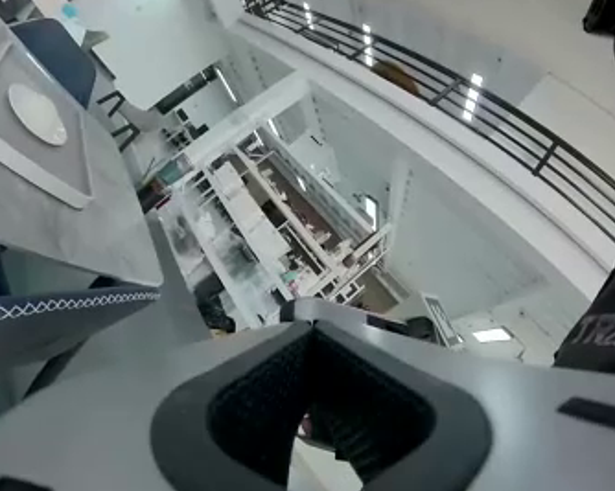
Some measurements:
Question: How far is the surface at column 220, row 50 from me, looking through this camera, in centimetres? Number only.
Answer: 483.8

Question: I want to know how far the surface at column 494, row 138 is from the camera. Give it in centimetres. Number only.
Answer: 253.0

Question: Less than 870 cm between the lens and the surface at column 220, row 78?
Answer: Yes

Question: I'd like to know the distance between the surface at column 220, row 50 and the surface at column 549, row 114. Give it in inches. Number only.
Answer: 235.5

